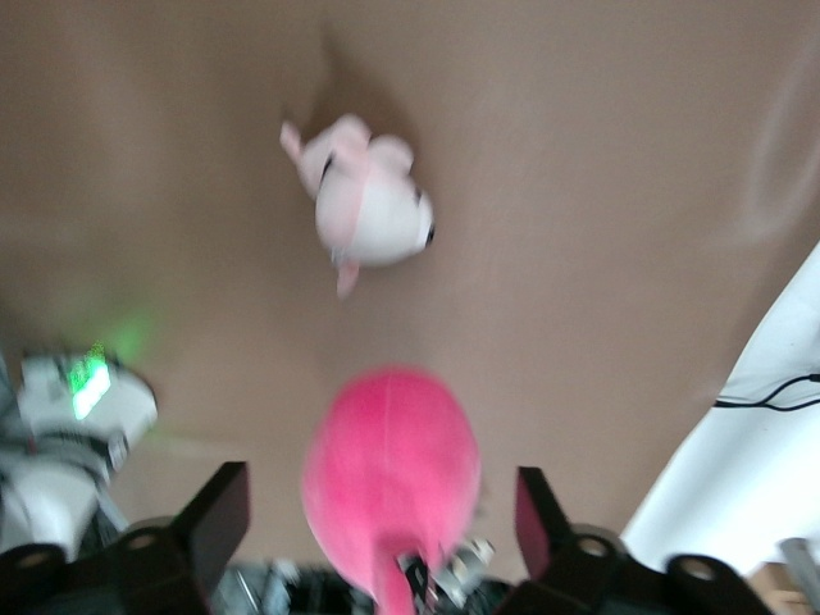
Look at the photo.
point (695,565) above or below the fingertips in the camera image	below
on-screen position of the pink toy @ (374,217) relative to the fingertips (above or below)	above
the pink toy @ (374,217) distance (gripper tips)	30.1 cm
